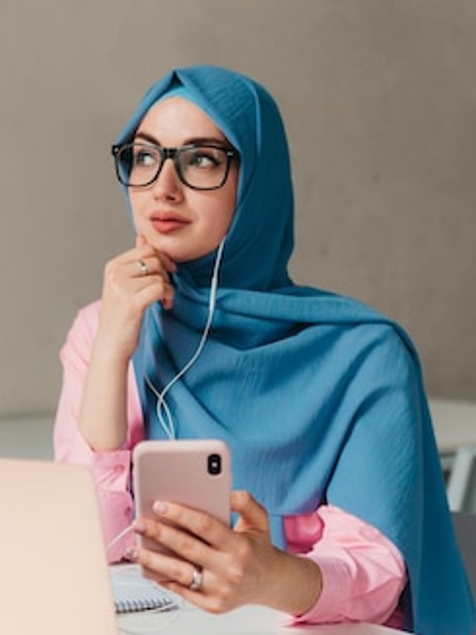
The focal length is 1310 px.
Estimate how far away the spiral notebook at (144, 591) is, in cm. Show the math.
Edges: (113, 605), (181, 605)
Actual size ≈ 7.0 cm
Size in the image = 181 - 113 = 68 px
Depth = focal length · actual size / size in the image = 1310 · 7.0 / 68 = 134.9 cm
